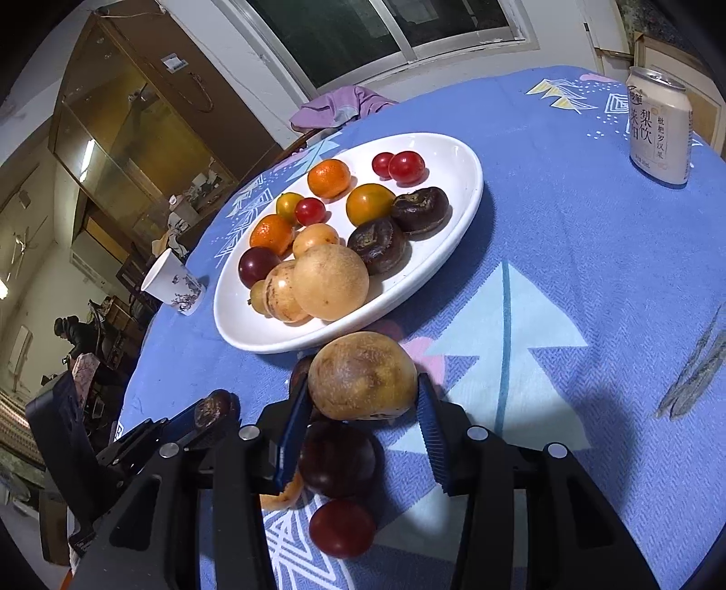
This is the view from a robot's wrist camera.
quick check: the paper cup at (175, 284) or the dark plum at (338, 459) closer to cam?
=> dark plum
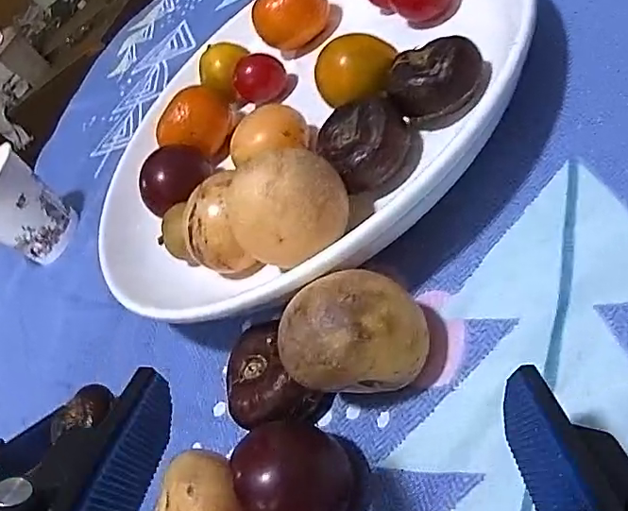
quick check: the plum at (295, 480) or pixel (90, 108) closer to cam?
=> plum at (295, 480)
